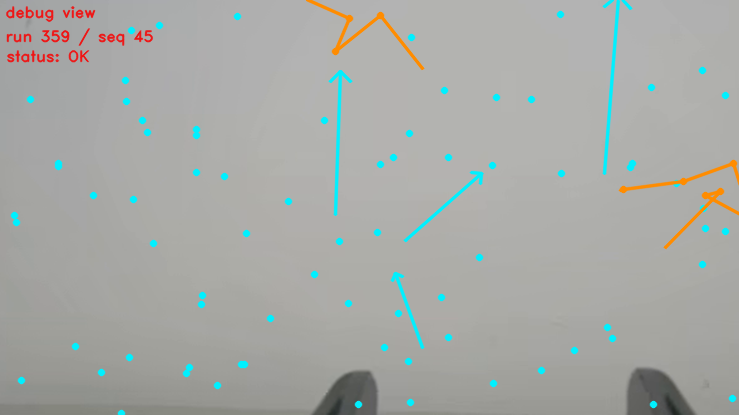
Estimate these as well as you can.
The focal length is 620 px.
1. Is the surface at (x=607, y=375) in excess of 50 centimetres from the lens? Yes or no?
Yes
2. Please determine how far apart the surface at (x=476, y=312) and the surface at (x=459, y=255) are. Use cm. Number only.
6.3
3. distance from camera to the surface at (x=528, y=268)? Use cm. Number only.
61.0
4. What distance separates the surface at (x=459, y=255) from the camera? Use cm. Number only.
62.8
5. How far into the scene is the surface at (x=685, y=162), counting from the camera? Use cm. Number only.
55.5
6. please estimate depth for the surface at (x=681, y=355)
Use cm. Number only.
57.7
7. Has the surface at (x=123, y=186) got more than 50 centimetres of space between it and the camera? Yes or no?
Yes
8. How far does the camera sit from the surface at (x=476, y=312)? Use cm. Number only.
63.2
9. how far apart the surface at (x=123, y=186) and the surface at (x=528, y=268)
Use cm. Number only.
42.9
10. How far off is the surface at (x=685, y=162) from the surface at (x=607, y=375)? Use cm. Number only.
22.7
